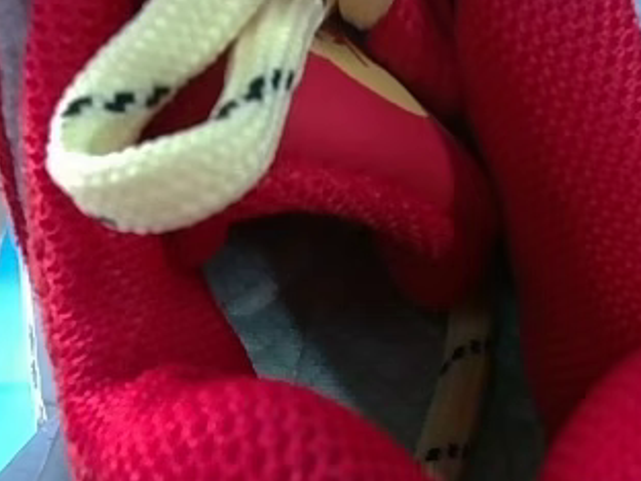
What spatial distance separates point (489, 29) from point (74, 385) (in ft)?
0.135

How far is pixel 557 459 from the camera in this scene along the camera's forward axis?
0.195ft

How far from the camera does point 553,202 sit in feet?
0.206

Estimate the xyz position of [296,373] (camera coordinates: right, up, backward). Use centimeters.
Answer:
(-0.2, -1.3, -8.0)

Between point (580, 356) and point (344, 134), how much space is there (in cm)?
2.5

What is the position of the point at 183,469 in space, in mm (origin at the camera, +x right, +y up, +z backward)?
(-9, -15, -51)

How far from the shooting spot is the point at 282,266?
83mm

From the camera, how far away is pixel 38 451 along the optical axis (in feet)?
0.245

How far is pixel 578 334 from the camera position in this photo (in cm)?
6.3

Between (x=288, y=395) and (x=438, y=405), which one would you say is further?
(x=438, y=405)

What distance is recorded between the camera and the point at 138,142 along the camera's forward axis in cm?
5.8

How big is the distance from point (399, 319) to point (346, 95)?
2.6 cm

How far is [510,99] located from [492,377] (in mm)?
26

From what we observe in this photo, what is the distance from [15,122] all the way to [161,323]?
0.020 meters

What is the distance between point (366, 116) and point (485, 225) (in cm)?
1.5

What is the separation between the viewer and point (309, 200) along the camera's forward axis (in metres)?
0.064

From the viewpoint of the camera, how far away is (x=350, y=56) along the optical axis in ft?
0.215

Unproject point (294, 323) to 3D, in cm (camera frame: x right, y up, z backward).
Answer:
(-0.3, -0.9, -8.2)

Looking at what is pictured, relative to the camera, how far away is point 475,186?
0.068 meters
